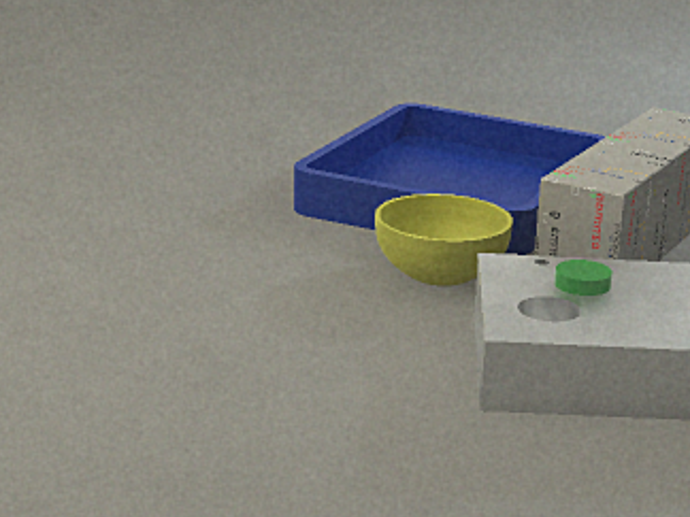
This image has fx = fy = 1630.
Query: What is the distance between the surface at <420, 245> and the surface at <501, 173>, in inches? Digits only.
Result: 8.7
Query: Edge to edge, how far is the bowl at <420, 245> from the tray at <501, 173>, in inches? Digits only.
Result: 0.3
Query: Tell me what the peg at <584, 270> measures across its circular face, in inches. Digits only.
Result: 1.2
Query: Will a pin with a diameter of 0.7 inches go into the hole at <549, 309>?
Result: Yes
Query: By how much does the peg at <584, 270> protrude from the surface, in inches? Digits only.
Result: 0.3
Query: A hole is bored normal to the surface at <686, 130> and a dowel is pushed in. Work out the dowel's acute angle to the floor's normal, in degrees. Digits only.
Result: 1
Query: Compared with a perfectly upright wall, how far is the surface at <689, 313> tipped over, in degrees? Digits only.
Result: 90
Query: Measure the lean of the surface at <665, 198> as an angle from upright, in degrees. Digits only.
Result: 0
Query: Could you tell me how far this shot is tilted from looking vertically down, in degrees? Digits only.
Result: 69
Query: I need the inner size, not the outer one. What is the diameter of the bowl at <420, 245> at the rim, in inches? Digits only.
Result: 3.0
